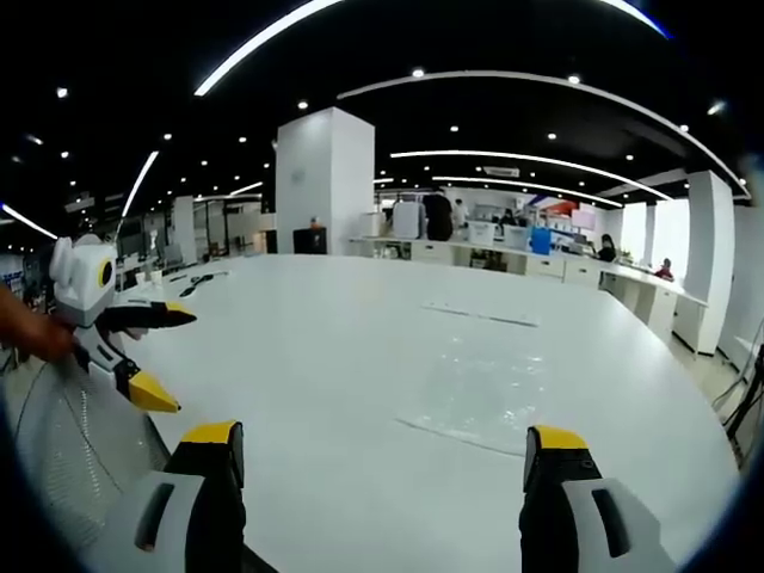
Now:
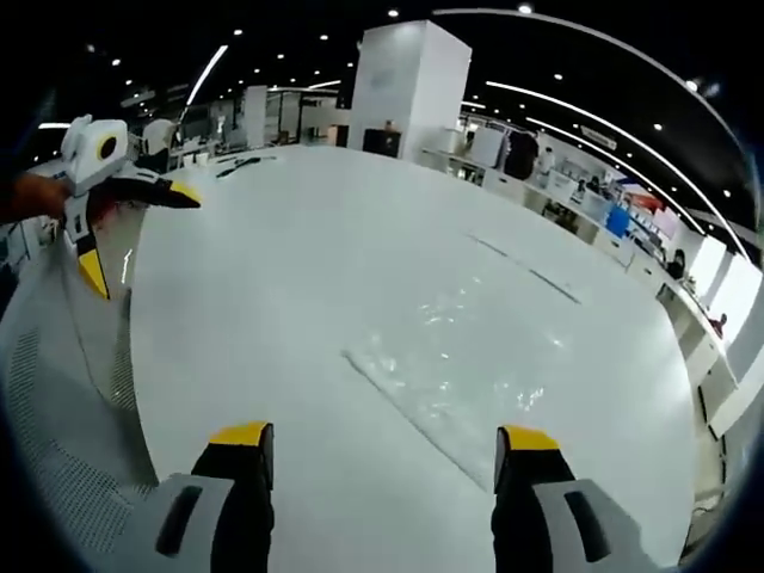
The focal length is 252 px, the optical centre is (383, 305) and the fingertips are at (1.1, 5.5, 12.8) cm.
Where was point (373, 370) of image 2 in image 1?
[422, 423]
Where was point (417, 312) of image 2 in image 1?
[426, 376]
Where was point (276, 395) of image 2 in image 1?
[364, 464]
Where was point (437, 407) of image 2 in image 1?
[477, 430]
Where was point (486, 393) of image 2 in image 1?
[503, 412]
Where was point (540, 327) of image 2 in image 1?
[519, 356]
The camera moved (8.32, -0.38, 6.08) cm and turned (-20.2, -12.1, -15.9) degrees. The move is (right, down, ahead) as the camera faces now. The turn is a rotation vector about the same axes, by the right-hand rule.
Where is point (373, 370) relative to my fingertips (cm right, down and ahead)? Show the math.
Same point in image 1: (422, 423)
Lens distortion: small
Corrected for the turn = (422, 423) rotated by (20.2, 12.1, 15.9) degrees = (451, 343)
Disparity in x = 451 - 373 = 78 px
Pixels from centre = 451 - 383 = 68 px
Depth = (focal length * move right - pixels from centre * move ahead) / disparity = (252 * 8.32 - 68 * 6.08) / 78 = (2096.64 - 413.44) / 78 = 1683.2 / 78 = 21.6 cm
Right of the camera = (x - centre x) * depth / focal length = (373 - 383) * 21.6 / 252 = -0.9 cm
Down from the camera = (y - centre y) * depth / focal length = (370 - 305) * 21.6 / 252 = 5.6 cm
Offset = (right, down, depth) - fingertips = (-0.9, 5.6, 21.6) - (1.1, 5.5, 12.8) = (-2.0, 0.1, 8.8) cm
Would the fingertips close on that exact spot? no
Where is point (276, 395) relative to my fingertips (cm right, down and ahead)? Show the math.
Same point in image 1: (364, 464)
Lens distortion: noticeable, but triangulation still works here
Corrected for the turn = (364, 464) rotated by (20.2, 12.1, 15.9) degrees = (391, 356)
Disparity in x = 391 - 276 = 115 px
Pixels from centre = 391 - 383 = 8 px
Depth = (focal length * move right - pixels from centre * move ahead) / disparity = (252 * 8.32 - 8 * 6.08) / 115 = (2096.64 - 48.64) / 115 = 2048 / 115 = 17.8 cm
Right of the camera ≈ -8.5 cm
Down from the camera ≈ 7.2 cm
Offset = (right, down, depth) - fingertips = (-8.5, 7.2, 17.8) - (1.1, 5.5, 12.8) = (-9.6, 1.7, 5.0) cm
Would the fingertips close on that exact spot? no
